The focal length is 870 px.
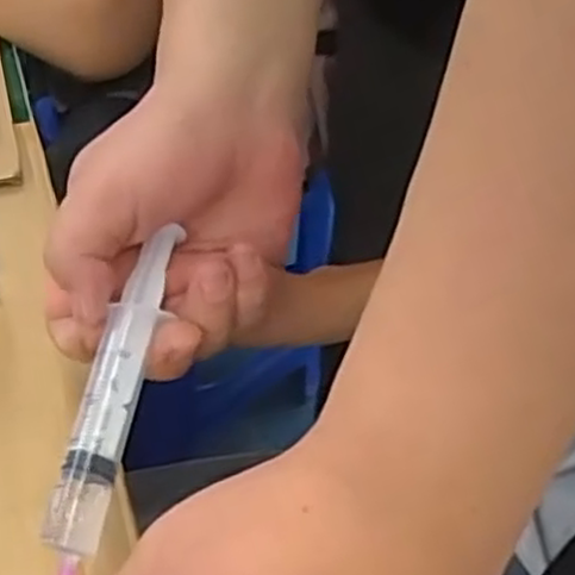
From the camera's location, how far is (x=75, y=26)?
0.566m

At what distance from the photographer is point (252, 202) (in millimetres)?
362

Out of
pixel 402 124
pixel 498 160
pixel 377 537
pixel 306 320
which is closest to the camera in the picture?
pixel 498 160

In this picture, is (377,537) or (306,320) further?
(306,320)

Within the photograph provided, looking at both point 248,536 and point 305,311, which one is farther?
point 305,311

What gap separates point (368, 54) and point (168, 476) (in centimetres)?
33.2

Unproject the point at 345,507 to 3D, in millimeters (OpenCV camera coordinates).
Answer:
(15, 60, 250)

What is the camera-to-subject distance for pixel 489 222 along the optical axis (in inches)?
8.87

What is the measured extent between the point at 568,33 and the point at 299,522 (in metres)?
0.147

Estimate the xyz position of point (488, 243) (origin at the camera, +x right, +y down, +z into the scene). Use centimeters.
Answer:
(5.0, -1.2, 22.7)

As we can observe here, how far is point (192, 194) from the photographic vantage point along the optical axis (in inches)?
13.60

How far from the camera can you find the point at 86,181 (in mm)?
337

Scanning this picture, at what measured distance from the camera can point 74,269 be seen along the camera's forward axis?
33.3cm

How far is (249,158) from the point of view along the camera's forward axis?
35.6cm

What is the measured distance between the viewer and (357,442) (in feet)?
0.820

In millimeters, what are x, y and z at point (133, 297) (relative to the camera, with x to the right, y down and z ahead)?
(-61, 4, 345)

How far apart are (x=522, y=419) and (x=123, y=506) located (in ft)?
0.514

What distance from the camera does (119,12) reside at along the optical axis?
22.50 inches

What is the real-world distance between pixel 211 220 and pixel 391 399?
0.142 meters

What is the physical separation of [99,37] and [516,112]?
423 millimetres

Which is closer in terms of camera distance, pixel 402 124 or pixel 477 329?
pixel 477 329

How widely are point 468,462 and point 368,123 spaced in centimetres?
48.5

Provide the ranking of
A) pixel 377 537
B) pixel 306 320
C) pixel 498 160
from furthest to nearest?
pixel 306 320 → pixel 377 537 → pixel 498 160
